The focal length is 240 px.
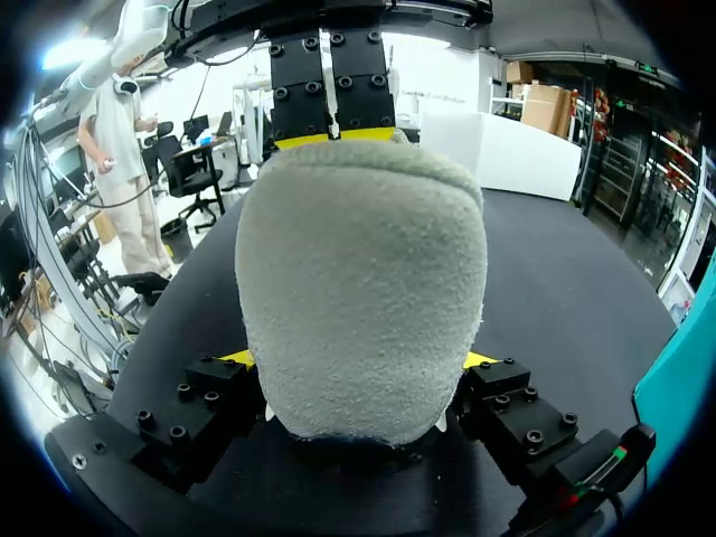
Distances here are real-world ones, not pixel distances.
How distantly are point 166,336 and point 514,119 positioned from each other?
495.7 cm

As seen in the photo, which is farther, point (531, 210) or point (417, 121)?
point (417, 121)

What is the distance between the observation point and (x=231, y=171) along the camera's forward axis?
2008 millimetres

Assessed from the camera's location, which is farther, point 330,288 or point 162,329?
point 162,329

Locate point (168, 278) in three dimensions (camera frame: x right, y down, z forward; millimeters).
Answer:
(-1250, 92, 1174)

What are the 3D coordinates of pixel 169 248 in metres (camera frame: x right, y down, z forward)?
(-1.384, -0.109, 1.312)

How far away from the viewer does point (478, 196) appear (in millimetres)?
52

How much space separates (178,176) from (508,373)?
7.496 ft

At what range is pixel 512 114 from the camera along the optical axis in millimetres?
3074

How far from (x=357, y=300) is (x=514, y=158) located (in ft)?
1.501

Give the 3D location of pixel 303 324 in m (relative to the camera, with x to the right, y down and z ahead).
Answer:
(-0.013, 0.014, 0.052)

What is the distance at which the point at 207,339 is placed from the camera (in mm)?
136

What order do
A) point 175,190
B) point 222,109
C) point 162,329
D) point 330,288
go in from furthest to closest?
point 222,109 → point 175,190 → point 162,329 → point 330,288

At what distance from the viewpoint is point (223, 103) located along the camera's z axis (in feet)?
10.610

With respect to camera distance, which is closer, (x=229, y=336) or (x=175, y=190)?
(x=229, y=336)

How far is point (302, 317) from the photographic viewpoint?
0.052 metres

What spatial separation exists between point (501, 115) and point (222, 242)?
5.202m

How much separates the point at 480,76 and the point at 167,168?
5224mm

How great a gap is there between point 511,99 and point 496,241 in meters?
4.661

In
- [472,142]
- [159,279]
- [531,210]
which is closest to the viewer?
[531,210]

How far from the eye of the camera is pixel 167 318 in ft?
0.480

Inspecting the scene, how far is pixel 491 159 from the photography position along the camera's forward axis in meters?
0.347

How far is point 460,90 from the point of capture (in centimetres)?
316.6
